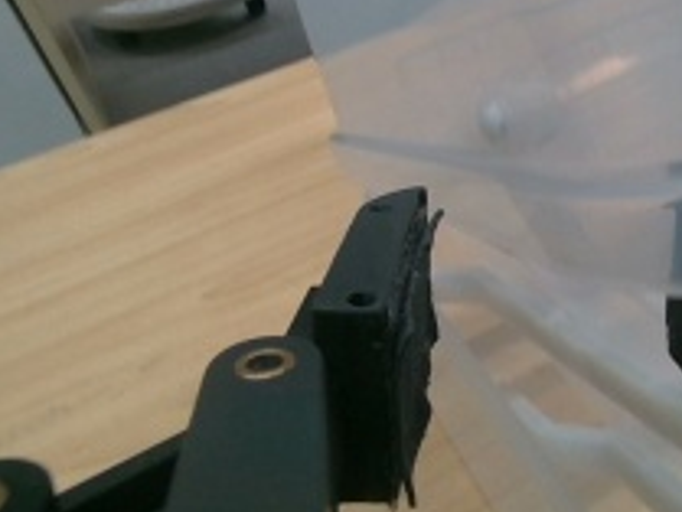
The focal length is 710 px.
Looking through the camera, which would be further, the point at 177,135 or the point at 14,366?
the point at 177,135

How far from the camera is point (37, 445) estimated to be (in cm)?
31.6

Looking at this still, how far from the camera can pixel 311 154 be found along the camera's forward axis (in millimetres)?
418

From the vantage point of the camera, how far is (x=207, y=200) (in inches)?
16.00

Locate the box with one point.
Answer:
(634, 158)

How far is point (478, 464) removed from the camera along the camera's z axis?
257mm

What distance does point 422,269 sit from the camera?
96 mm

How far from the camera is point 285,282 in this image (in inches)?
13.68

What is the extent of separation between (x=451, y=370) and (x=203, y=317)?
122 millimetres

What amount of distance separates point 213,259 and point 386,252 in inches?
11.47

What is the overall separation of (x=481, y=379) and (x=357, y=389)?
20.5 cm

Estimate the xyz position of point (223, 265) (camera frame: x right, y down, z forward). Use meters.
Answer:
(-0.055, 0.004, 0.366)

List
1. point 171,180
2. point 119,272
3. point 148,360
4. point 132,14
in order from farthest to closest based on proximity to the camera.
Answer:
1. point 132,14
2. point 171,180
3. point 119,272
4. point 148,360

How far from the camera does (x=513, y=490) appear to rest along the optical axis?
0.810ft

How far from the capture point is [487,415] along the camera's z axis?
26.9 centimetres

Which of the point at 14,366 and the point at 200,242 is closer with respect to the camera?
the point at 14,366

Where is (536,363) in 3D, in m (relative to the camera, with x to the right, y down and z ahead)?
(0.078, 0.043, 0.279)
